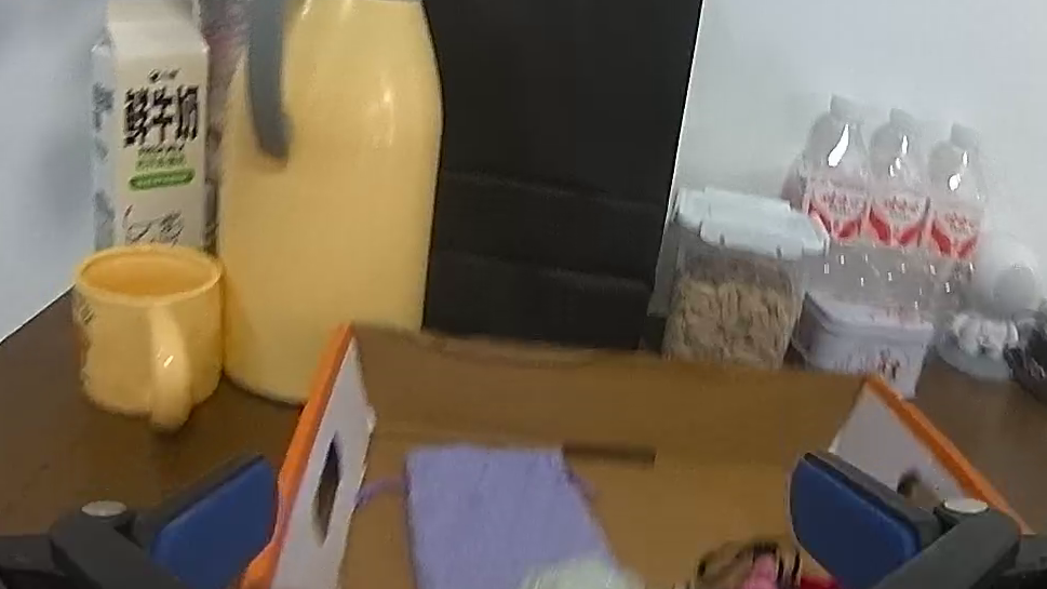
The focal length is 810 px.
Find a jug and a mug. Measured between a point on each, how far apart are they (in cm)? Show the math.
Jug: pixel (327, 165), depth ~ 44.8 cm
Mug: pixel (148, 306), depth ~ 41.6 cm
Gap across the image ~ 12.7 cm
Depth gap = 44.8 - 41.6 = 3.2 cm
Total distance = sqrt(gap across the image**2 + depth gap**2) = sqrt(12.7**2 + 3.2**2) = 13.1 cm
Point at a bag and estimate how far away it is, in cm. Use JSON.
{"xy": [562, 28], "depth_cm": 57.1}
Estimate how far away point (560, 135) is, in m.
0.591
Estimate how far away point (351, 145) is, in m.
0.451
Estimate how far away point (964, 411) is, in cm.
61.8
